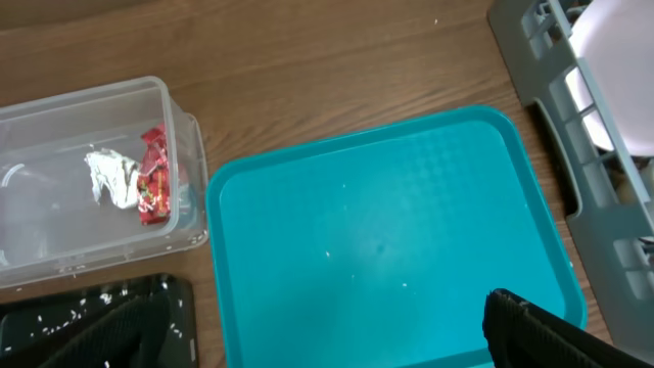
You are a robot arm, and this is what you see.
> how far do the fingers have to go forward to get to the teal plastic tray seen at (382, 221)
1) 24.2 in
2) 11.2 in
2)
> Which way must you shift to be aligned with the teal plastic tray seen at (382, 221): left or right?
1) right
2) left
1)
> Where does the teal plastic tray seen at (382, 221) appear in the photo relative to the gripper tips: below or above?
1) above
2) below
1)
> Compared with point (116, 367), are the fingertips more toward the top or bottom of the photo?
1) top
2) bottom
1)
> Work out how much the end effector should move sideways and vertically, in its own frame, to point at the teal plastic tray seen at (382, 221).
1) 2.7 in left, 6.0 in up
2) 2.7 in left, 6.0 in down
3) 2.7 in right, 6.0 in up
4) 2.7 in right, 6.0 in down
4)
